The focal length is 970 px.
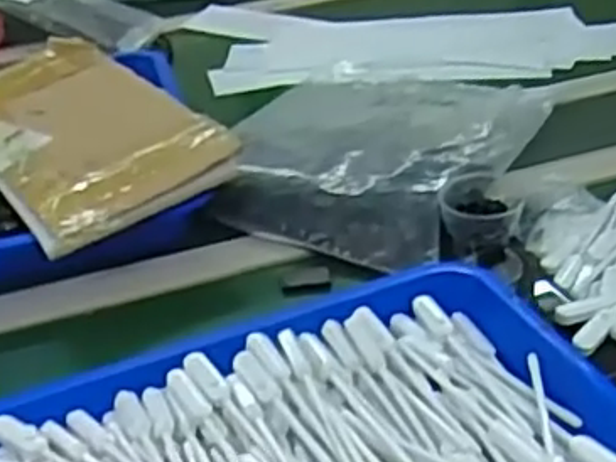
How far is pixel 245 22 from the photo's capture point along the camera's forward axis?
4.017 ft

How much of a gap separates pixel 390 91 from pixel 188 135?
0.297 meters

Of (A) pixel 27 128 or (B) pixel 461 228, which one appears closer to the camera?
(B) pixel 461 228

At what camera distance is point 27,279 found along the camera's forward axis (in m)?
0.733

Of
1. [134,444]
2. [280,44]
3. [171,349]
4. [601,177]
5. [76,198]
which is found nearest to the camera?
[134,444]

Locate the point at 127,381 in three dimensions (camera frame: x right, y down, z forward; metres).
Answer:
(-0.112, 0.094, 0.605)

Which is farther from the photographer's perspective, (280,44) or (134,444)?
(280,44)

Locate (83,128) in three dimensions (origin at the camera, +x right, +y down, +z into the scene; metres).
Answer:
(-0.188, -0.086, 0.828)

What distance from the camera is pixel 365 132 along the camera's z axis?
2.956 feet

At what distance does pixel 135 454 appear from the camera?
0.552m

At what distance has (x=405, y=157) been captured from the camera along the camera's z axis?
2.669ft

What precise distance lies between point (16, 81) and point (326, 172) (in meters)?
0.326

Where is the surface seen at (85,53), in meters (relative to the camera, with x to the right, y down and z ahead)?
(-0.210, -0.168, 0.932)

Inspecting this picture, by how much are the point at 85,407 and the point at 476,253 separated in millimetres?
318

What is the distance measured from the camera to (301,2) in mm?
1321

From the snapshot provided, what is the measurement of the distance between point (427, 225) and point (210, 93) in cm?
40.6

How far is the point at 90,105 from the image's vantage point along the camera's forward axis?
33.89 inches

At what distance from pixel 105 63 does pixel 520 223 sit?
42.3 centimetres

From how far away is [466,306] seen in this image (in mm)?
651

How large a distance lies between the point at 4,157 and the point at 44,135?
41 mm

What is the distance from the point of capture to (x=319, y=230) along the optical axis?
30.32 inches

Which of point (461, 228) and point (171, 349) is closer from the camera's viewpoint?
point (171, 349)

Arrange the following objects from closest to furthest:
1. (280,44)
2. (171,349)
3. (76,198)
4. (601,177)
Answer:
1. (171,349)
2. (76,198)
3. (601,177)
4. (280,44)
